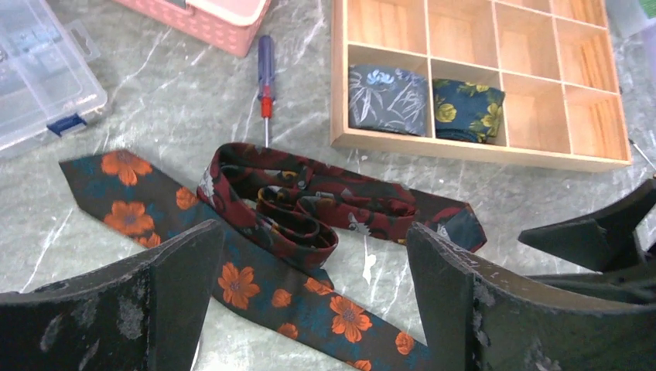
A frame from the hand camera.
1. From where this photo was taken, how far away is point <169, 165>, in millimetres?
354 millimeters
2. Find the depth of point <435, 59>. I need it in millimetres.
416 millimeters
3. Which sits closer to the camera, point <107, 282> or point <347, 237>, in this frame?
Point <107, 282>
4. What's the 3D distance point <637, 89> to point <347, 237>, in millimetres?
612 millimeters
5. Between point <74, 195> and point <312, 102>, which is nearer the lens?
Point <74, 195>
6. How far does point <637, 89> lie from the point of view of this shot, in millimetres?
590 millimeters
